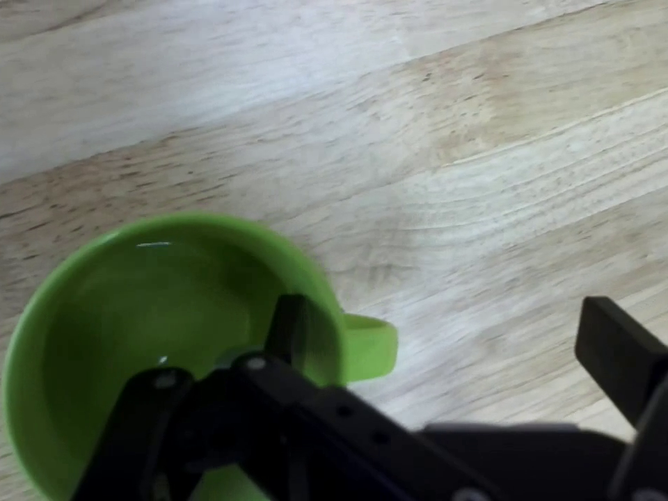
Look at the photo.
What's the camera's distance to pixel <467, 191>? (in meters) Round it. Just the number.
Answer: 0.25
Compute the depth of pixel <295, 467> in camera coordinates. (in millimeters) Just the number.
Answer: 97
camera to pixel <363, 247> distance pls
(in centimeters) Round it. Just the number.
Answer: 24
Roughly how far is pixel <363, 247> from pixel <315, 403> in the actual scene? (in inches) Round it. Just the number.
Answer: 6
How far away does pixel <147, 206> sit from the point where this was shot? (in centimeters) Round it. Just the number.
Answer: 22
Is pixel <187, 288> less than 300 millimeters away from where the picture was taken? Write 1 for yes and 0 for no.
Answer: 1
